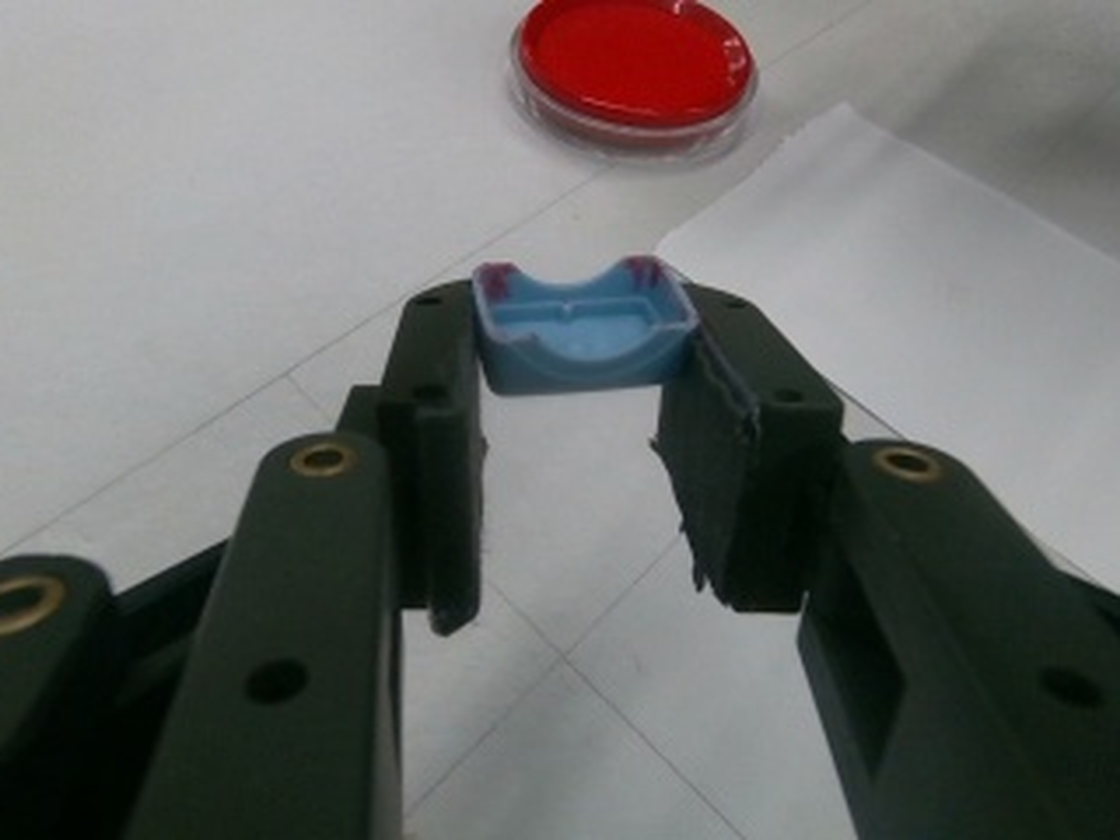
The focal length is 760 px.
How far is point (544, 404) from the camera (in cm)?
18.0
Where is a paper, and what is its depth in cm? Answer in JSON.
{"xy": [985, 334], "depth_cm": 20.3}
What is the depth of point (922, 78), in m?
0.271
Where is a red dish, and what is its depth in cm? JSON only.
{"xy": [638, 64], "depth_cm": 23.8}
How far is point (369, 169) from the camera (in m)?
0.220
